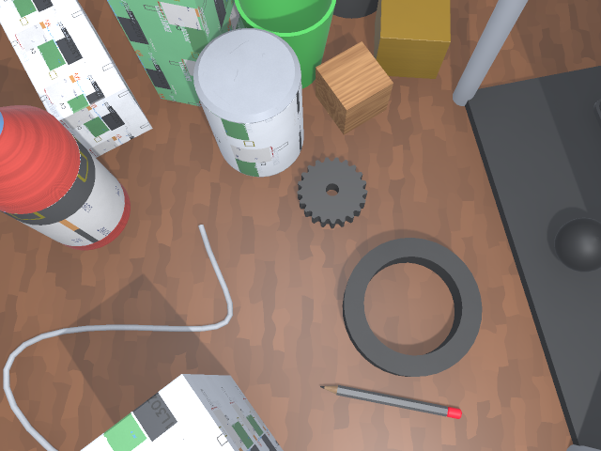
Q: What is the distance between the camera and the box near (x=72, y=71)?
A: It's roughly 42.1 centimeters from the lens.
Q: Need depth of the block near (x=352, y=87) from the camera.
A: Its depth is about 44.1 centimeters.
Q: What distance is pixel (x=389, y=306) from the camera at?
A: That's 43.8 centimeters.
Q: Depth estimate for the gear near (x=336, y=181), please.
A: 45.2 centimeters from the camera.
